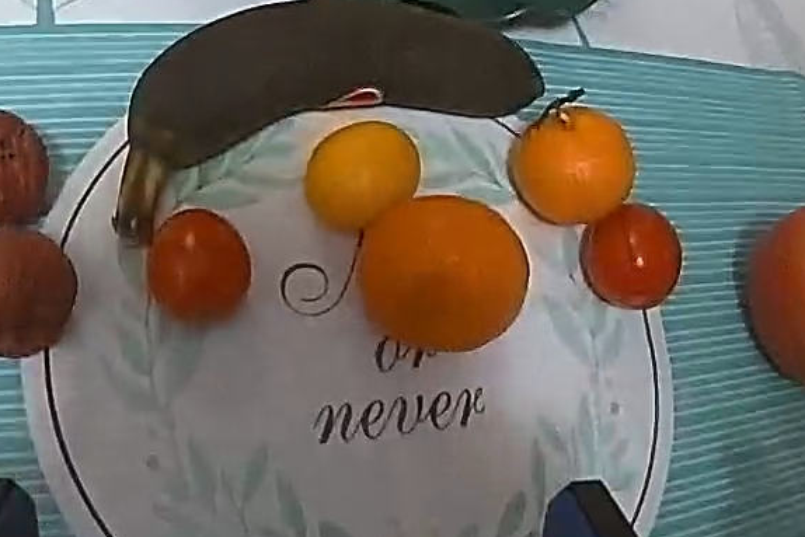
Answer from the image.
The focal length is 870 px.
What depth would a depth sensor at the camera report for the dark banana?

about 24.4 centimeters

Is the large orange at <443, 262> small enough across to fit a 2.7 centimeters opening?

no

